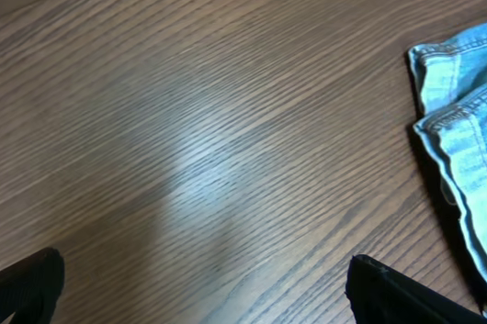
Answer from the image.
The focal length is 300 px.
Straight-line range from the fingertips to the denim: 284 mm.
